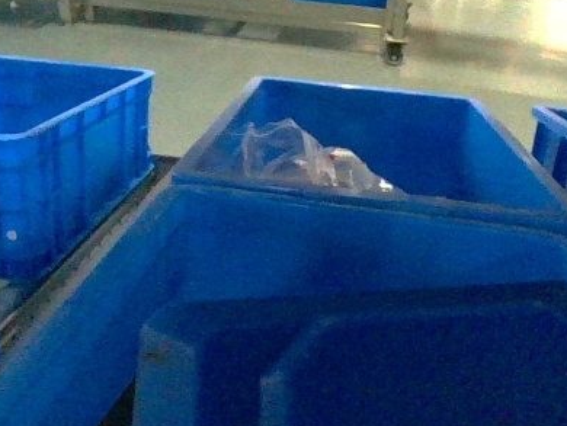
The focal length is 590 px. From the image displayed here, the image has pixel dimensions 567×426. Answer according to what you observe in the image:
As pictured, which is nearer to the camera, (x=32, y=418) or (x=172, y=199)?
(x=32, y=418)

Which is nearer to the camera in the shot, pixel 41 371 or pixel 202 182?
pixel 41 371

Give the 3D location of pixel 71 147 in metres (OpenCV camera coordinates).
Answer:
(-0.244, -0.076, 0.674)

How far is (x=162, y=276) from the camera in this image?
0.441 m

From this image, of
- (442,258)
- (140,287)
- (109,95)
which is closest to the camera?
(140,287)

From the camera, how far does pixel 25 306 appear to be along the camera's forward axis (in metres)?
0.594

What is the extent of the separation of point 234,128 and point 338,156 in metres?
0.187

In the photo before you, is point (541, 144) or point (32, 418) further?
point (541, 144)

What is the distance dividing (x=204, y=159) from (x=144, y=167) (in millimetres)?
422

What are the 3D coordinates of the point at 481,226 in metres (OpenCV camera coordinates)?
(0.156, 0.010, 0.459)

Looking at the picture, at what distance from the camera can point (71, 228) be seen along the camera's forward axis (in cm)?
69.7

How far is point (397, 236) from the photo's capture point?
1.548 ft

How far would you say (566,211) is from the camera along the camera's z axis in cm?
49.2

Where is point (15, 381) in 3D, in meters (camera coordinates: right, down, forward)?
(-0.118, 0.074, 0.256)

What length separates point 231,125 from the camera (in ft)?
2.242

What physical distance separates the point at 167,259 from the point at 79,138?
311mm

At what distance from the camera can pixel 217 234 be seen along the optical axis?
48.6 cm

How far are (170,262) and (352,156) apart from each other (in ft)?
1.423

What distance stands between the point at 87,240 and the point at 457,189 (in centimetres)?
52.4

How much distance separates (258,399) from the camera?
0.078 m

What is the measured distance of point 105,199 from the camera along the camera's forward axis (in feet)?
2.639

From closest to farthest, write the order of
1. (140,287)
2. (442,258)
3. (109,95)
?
1. (140,287)
2. (442,258)
3. (109,95)
